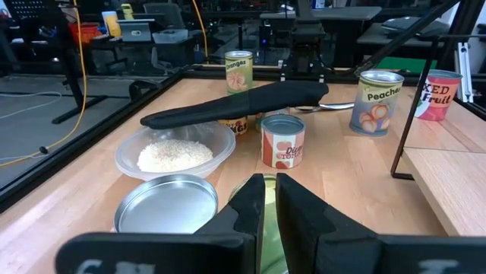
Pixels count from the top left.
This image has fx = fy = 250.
If you extend the line from the silver-topped can near 380,82 through the green can near 238,58 beyond the green can near 238,58, does it keep heading left or right horizontally?
A: left B: right
-> A
To separate the green can near 238,58 from the silver-topped can near 380,82 by inserting the gripper between them, on which side of the silver-topped can near 380,82 does it enter in the image, right or left?
A: right B: left
-> B
